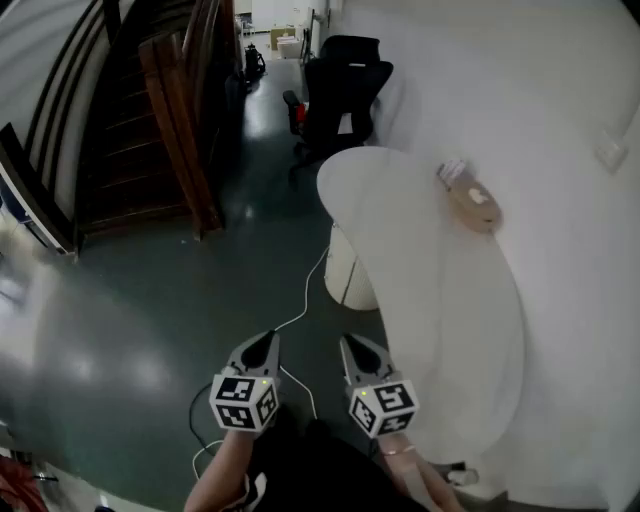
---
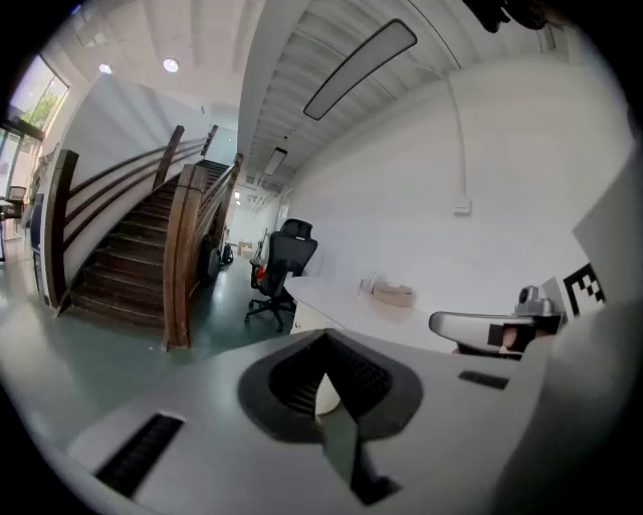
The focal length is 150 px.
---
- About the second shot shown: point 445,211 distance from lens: 66 centimeters.
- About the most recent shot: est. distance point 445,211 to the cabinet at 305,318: 90 centimeters.
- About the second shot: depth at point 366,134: 133 centimeters.
